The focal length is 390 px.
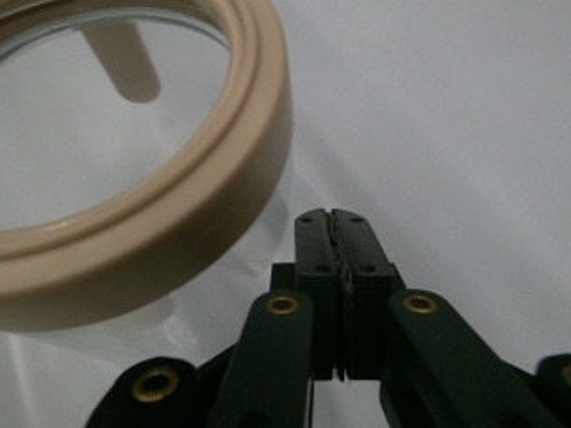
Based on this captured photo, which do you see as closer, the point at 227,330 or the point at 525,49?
the point at 227,330

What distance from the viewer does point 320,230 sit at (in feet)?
0.31

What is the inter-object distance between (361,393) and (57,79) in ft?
0.65

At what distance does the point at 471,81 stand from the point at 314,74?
0.07 meters

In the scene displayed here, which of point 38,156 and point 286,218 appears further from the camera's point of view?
point 38,156

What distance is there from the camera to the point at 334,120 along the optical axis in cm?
17.1

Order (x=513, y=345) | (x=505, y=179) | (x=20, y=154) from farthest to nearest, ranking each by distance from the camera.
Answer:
(x=20, y=154), (x=505, y=179), (x=513, y=345)

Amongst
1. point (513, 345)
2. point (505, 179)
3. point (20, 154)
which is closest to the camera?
point (513, 345)

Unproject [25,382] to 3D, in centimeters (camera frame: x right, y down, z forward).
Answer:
(-8.6, 5.6, 12.9)

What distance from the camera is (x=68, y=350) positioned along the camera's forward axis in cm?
13.3

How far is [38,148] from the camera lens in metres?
0.17

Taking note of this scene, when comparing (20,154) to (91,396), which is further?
(20,154)

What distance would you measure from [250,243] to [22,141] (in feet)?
0.39

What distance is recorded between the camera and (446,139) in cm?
16.3

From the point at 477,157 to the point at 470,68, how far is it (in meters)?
0.05

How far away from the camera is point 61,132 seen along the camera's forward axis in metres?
0.18

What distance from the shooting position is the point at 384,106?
0.568 feet

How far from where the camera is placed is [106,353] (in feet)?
0.43

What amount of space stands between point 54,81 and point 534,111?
22.5 cm

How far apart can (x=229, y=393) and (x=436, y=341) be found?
0.106 feet

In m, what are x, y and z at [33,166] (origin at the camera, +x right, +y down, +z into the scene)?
(-0.109, -0.020, 0.169)

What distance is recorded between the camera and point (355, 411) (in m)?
0.12

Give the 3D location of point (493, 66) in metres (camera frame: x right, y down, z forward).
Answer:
(0.099, -0.070, 0.180)
